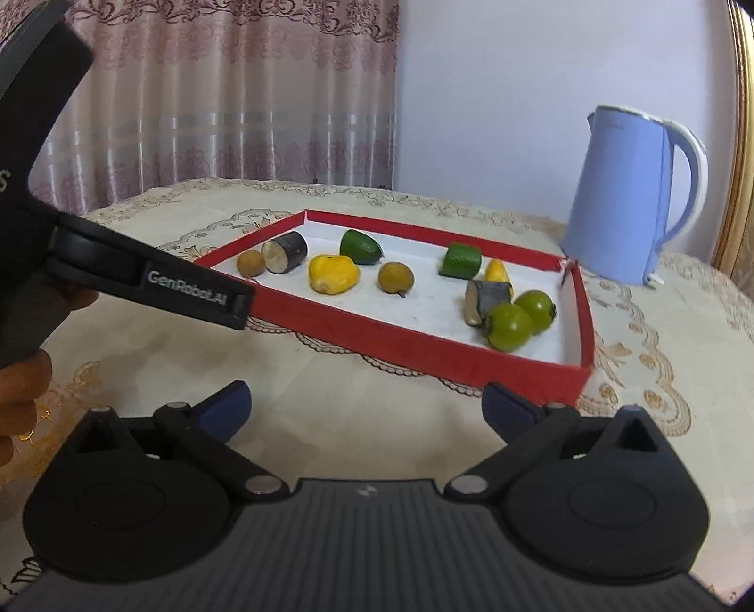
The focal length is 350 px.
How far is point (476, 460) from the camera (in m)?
0.16
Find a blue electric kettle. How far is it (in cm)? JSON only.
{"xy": [616, 234], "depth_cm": 36.6}
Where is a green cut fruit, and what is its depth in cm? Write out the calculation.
Location: (357, 245)
Endpoints: (341, 237), (379, 259)
Span in the image = √((379 - 341)² + (259 - 237)²) = 44 px
Actual span ≈ 4.3 cm
Distance = focal length · actual span / span in the image = 350 · 4.3 / 44 = 34.2 cm
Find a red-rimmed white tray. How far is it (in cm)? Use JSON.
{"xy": [394, 330], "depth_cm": 21.2}
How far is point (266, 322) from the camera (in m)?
0.27
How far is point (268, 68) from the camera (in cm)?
90.9
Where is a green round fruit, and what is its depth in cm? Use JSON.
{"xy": [535, 302], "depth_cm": 24.8}
